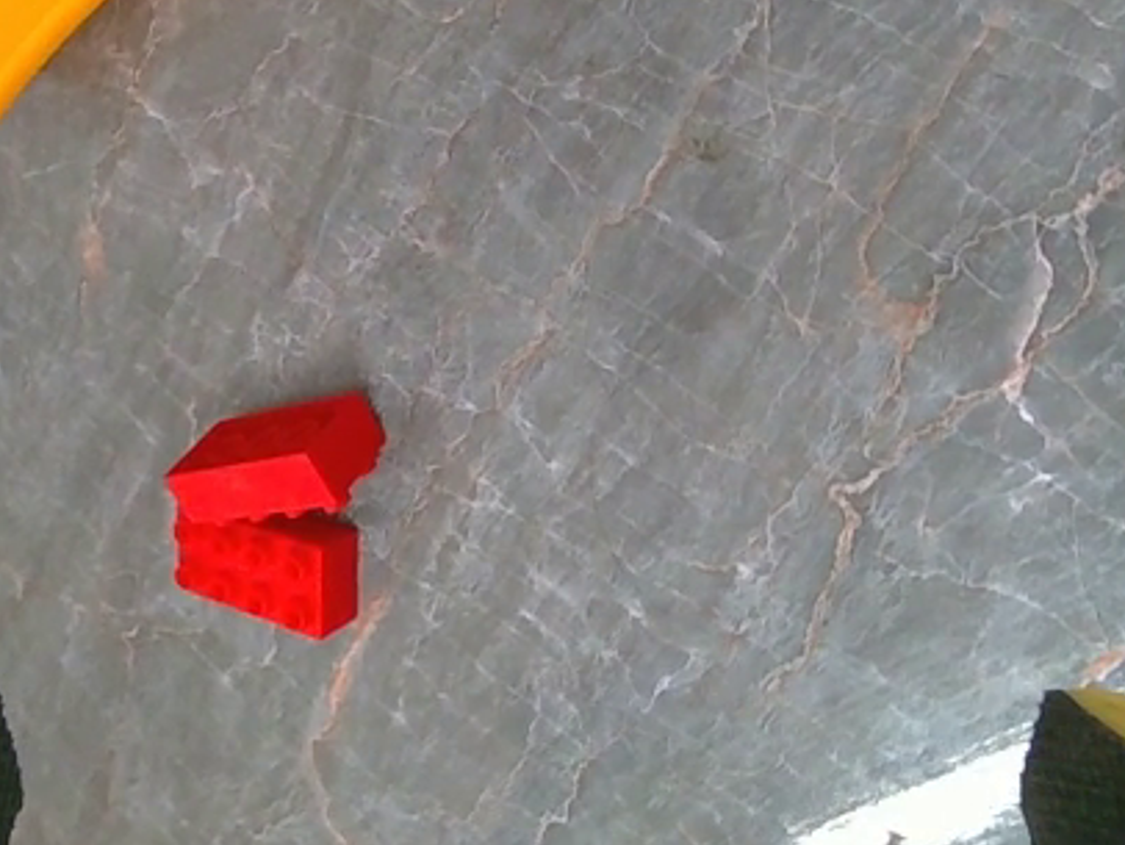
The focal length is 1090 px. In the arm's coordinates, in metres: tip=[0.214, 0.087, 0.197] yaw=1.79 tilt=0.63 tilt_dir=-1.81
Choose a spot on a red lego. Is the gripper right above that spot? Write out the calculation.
Red lego: at (295, 458)
Spot straight below the gripper: (959, 357)
Gap right in the image ≈ -0.169 m
Gap up in the image ≈ -0.042 m
Image right, in the arm's axes = (cos(yaw), sin(yaw)) = (cos(1.79), sin(1.79)) = (-0.217, 0.976)
Image up, in the arm's axes = (-sin(yaw), cos(yaw)) = (-0.976, -0.217)
Move = gap right × image right + gap up × image up = -0.169 × (-0.217, 0.976) + (-0.042) × (-0.976, -0.217) = (0.078, -0.156) m
Target = tip + move = (0.214, 0.087) + (0.078, -0.156) = (0.292, -0.069) m
Distance to move = √(0.078² + (-0.156)²) = 0.174 m
Lined up (within 0.02 m)? 0.174 ≥ 0.02, so no
